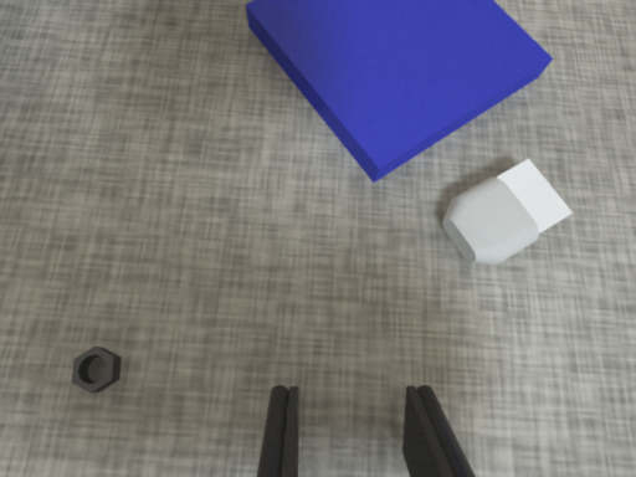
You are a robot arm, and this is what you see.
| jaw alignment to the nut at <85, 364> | 67 millimetres left, then 10 millimetres up |
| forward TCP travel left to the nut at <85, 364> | 8 millimetres |
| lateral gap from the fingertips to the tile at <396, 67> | 17 millimetres right |
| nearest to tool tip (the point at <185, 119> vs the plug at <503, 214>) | the plug at <503, 214> |
